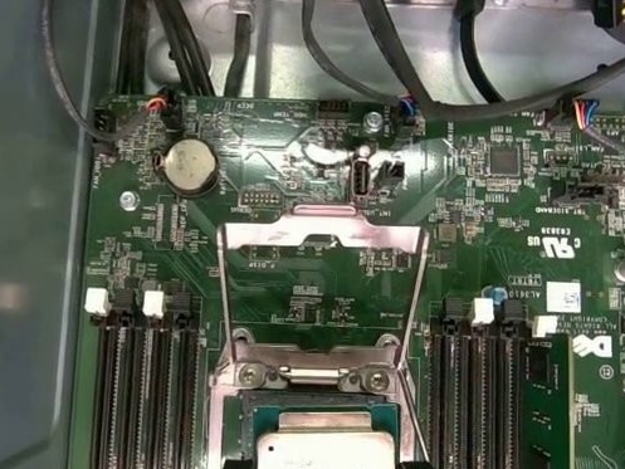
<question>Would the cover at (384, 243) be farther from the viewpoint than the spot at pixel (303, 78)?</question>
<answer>no</answer>
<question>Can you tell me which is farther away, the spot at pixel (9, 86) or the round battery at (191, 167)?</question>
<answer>Measured from the camera, the farther of the spot at pixel (9, 86) and the round battery at (191, 167) is the round battery at (191, 167).</answer>
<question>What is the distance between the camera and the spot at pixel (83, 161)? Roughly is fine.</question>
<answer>Measured from the camera, the spot at pixel (83, 161) is 0.19m away.</answer>
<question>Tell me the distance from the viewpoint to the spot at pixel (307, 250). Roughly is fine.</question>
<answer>Along the camera's viewing axis, the spot at pixel (307, 250) is 0.19m out.</answer>
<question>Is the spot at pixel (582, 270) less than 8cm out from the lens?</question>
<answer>no</answer>
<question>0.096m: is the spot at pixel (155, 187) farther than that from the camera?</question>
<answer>yes</answer>
